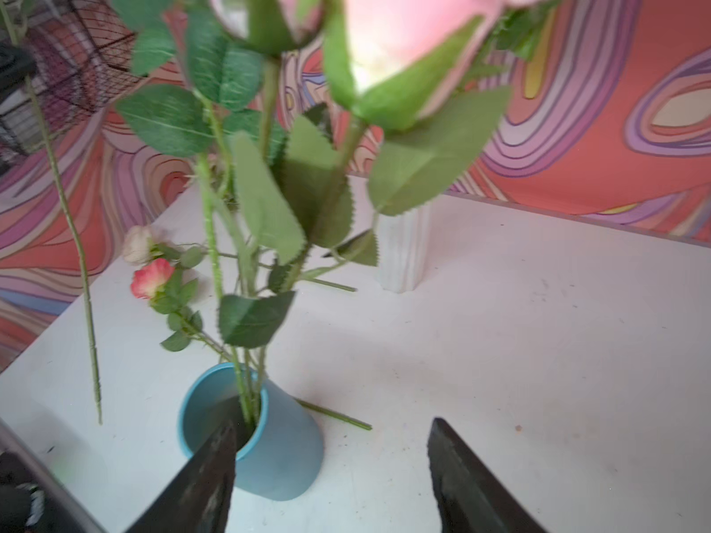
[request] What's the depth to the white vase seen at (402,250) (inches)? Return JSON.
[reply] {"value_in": 17.7}
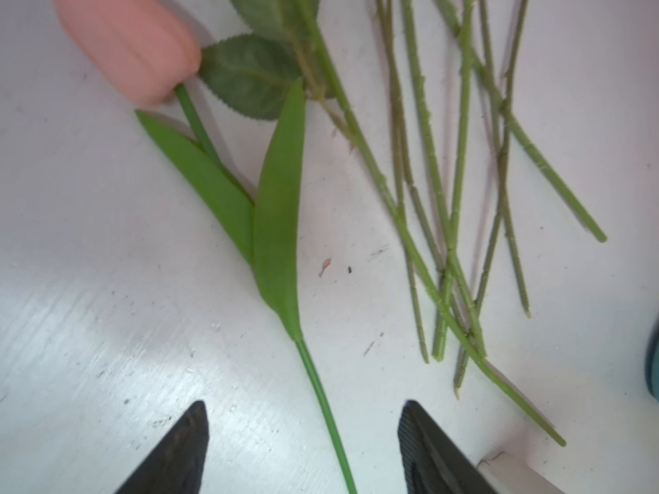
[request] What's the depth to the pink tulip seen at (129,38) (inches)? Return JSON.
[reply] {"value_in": 3.8}
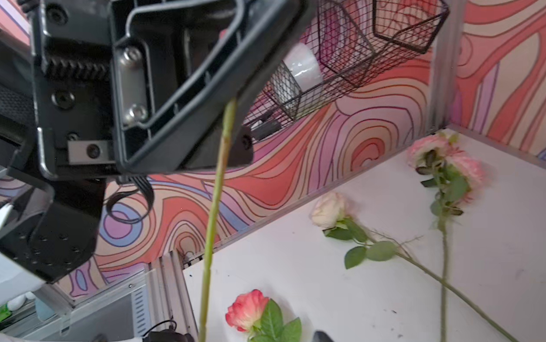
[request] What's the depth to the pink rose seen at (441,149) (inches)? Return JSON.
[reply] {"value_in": 27.4}
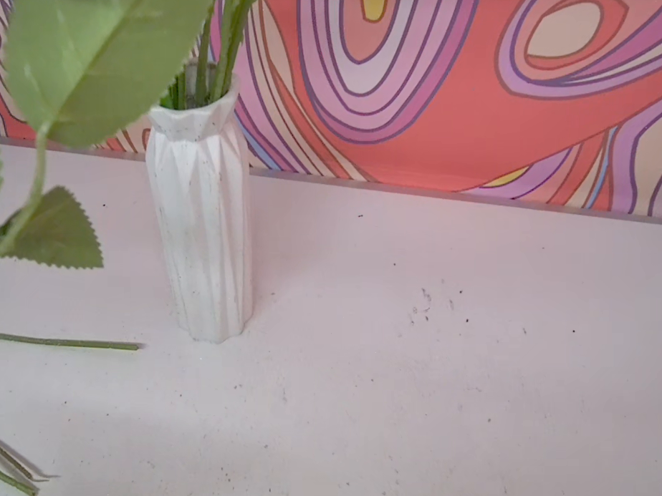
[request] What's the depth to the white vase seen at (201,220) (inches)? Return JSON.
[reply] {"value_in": 14.9}
